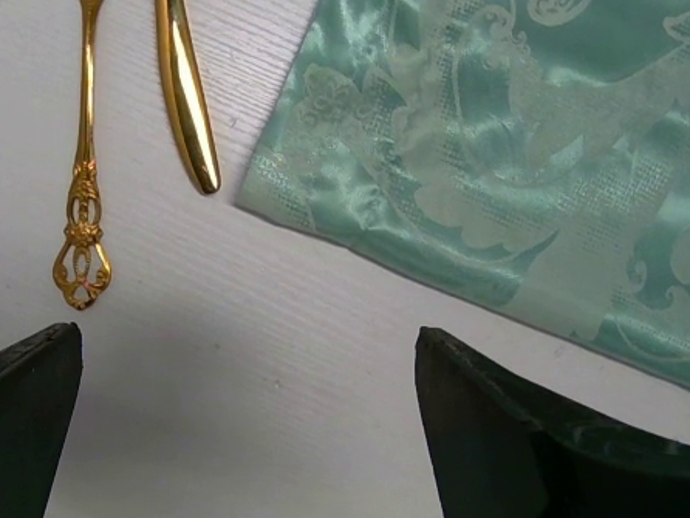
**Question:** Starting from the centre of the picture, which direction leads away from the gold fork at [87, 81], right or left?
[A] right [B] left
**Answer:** [A]

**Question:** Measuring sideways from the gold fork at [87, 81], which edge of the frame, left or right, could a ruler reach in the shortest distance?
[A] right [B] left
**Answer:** [B]

